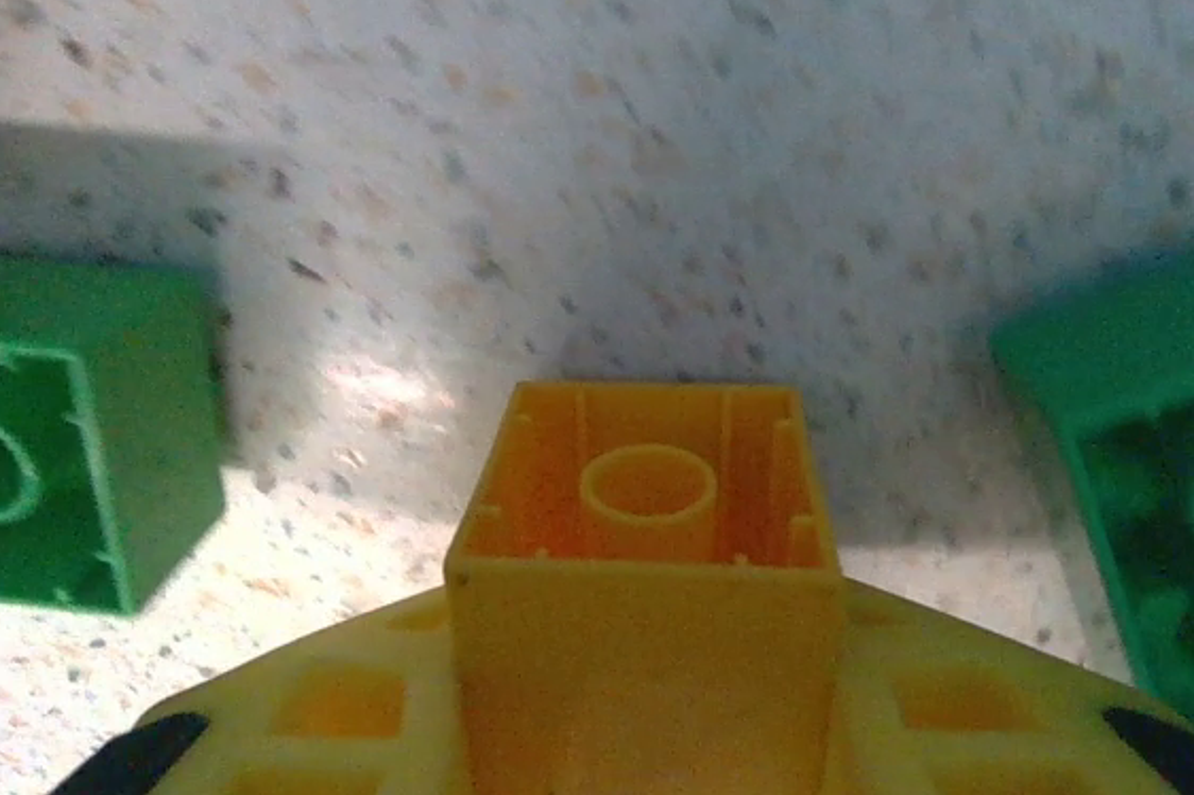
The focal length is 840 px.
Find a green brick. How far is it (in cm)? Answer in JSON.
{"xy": [88, 445], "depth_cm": 7.7}
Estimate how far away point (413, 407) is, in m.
0.10
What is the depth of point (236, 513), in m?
0.11
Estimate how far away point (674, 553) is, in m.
0.08
